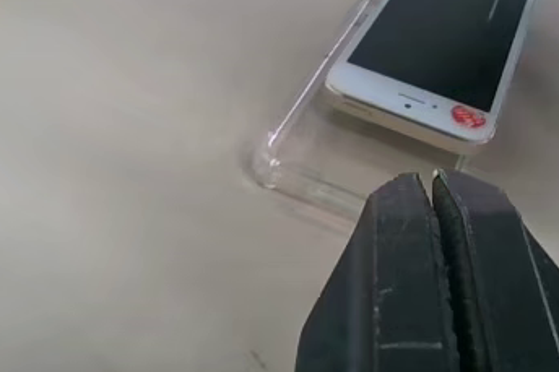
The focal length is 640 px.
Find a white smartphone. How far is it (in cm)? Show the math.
Position in the image: (424, 70)
Opposite edges: (364, 22), (512, 73)
Span in the image = sqrt((512 - 364)**2 + (73 - 22)**2) = 157 px
Physical span ~ 5.7 cm
Distance from the camera = focal length * physical span / span in the image = 640 * 5.7 / 157 = 23.2 cm
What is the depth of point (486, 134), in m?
0.203
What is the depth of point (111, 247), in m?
0.152
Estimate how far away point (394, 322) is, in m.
0.063
